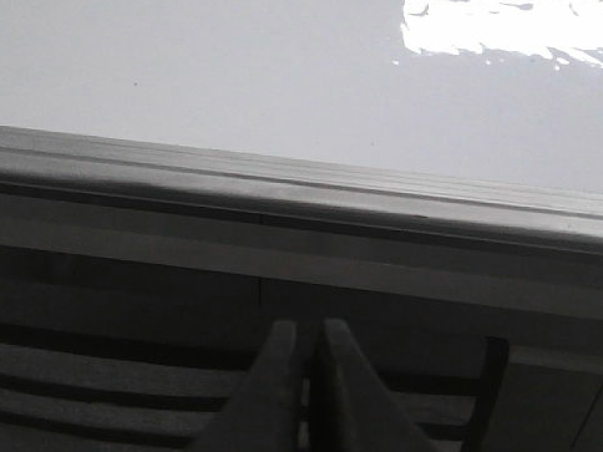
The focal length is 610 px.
### What's the camera's distance to the spot at pixel x=318, y=400?
Roughly 10.0 centimetres.

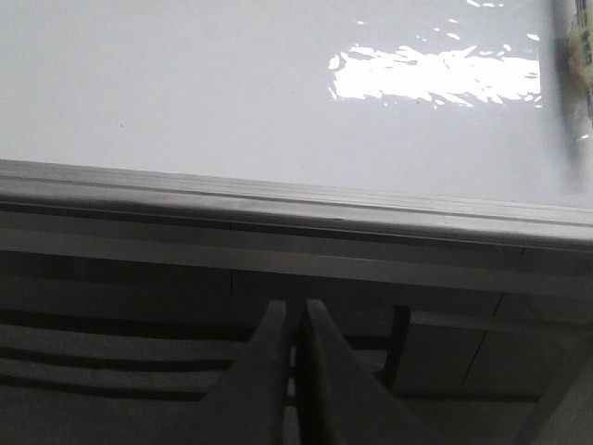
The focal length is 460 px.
### What's the camera's distance to the spot at pixel x=373, y=108?
Roughly 25.0 centimetres.

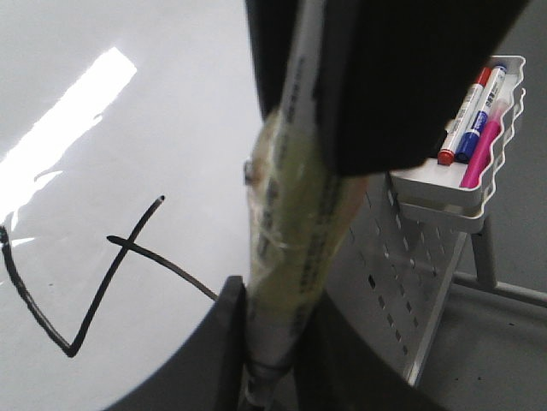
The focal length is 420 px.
### What's the camera's distance to the spot at pixel x=129, y=94?
Roughly 23.7 centimetres.

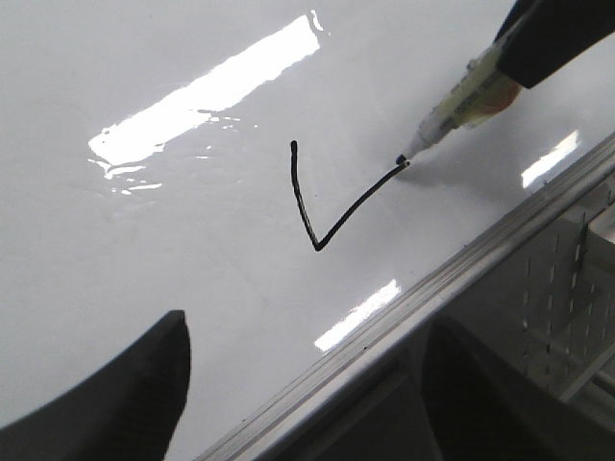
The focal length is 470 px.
### What's the camera's distance to the spot at pixel x=519, y=242?
Roughly 28.7 centimetres.

